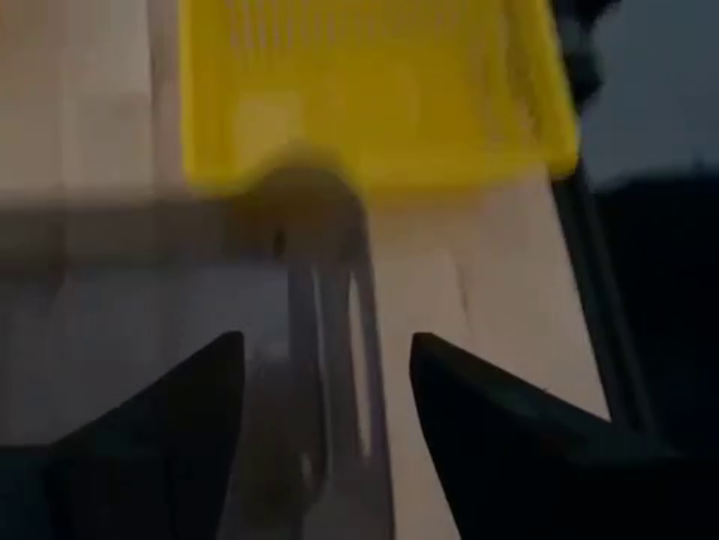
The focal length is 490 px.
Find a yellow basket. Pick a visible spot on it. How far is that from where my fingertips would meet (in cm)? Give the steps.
Where the fingertips would meet: pixel (336, 358), depth ≈ 11.0 cm
Yellow basket: pixel (409, 89), depth ≈ 24.9 cm
Ahead = object depth - fingertip depth = 24.9 - 11.0 = 13.9 cm
Right of the fingertips ≈ 5.1 cm
Down from the fingertips ≈ -11.4 cm
Total distance = √(ahead² + right² + down²) = √(13.9² + 5.1² + (-11.4)²) = 18.7 cm
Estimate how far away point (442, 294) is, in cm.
22.5
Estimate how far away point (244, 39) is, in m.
0.25
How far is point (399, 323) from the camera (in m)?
0.22
